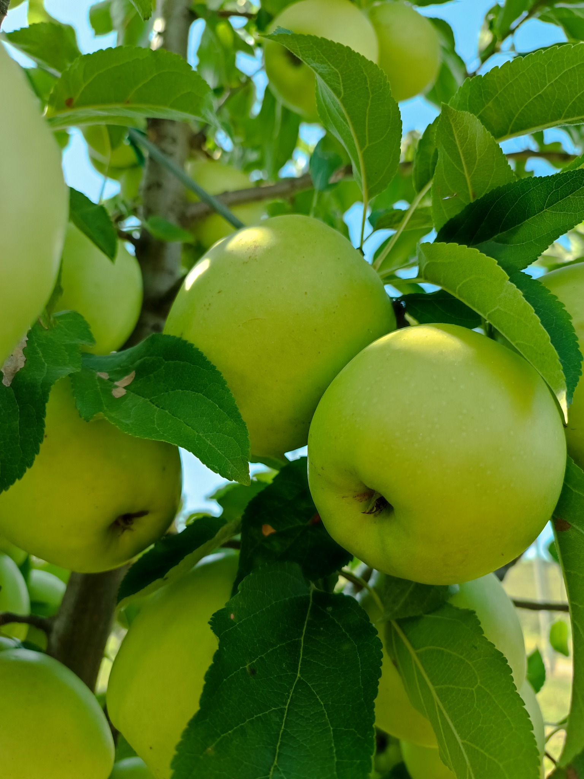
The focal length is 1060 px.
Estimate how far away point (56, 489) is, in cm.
35.3
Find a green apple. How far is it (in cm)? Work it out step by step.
Position in the image: (437, 456)
Endpoints: (336, 540), (535, 371)
Apparent span = √((535 - 336)² + (540 - 371)²) = 261 px
Actual span ≈ 7.2 cm
Depth = focal length × actual span / apparent span = 1060 × 7.2 / 261 = 29.2 cm
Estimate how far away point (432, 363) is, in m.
0.29
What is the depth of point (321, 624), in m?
0.34
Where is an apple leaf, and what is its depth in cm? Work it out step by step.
Position in the image: (168, 400)
Endpoints: (84, 357), (248, 442)
Apparent span = √((248 - 84)² + (442 - 357)²) = 185 px
Actual span ≈ 5.6 cm
Depth = focal length × actual span / apparent span = 1060 × 5.6 / 185 = 32.1 cm
